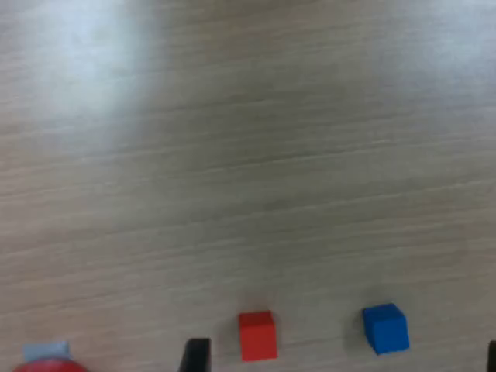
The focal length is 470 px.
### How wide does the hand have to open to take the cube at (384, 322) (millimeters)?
32 mm wide.

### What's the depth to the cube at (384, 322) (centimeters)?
Looks like 34.4 cm.

